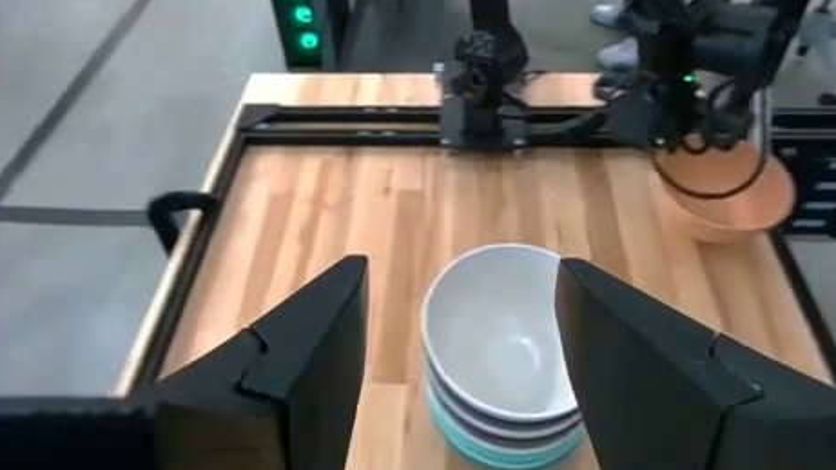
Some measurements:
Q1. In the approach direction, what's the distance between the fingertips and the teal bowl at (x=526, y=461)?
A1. 0.275 metres.

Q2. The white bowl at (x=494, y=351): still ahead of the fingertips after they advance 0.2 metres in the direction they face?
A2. Yep.

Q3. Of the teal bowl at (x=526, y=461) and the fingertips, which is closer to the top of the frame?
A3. The fingertips.

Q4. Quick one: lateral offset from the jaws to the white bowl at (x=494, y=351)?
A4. Right: 0.054 metres.

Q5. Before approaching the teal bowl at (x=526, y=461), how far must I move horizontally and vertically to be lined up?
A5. Right: 0.077 metres / down: 0.320 metres.

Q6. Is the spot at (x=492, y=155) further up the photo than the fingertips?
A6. Yep.

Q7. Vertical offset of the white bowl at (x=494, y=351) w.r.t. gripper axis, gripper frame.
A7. Down: 0.254 metres.

